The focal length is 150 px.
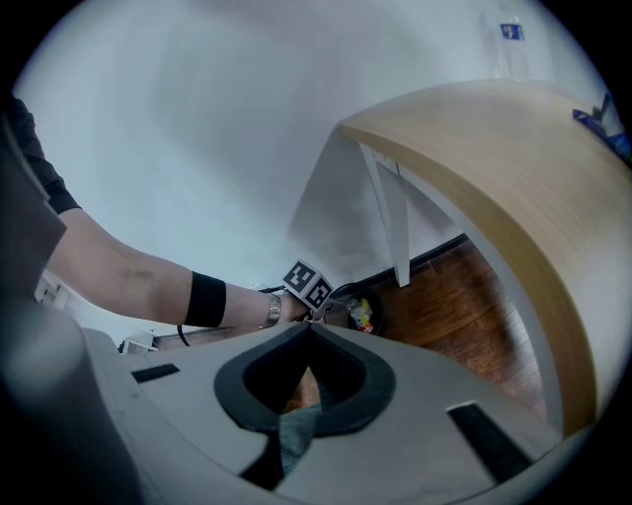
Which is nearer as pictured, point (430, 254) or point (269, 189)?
point (269, 189)

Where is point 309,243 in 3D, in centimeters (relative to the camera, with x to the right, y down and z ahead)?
(-1.5, -2.6, 48.1)

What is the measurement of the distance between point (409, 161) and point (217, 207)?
0.41 metres

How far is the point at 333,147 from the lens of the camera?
0.27 meters

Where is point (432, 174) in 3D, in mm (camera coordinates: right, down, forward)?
(82, -54, 82)

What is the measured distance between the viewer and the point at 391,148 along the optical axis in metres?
0.12

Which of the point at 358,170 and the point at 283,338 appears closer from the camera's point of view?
the point at 283,338

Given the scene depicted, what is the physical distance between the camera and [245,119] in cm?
21.2

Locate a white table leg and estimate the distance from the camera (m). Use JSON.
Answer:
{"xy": [390, 213], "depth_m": 0.325}

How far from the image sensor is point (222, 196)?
0.32 metres

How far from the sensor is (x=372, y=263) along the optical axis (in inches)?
24.31

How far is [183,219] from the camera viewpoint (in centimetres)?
34.6

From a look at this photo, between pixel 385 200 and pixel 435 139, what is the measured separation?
0.22m

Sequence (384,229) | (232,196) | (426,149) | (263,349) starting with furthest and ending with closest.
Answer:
(384,229) > (232,196) > (426,149) > (263,349)

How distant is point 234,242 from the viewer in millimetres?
437

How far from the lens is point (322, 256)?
542 millimetres

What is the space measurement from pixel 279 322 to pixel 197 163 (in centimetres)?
38.4

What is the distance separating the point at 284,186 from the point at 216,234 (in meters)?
0.26
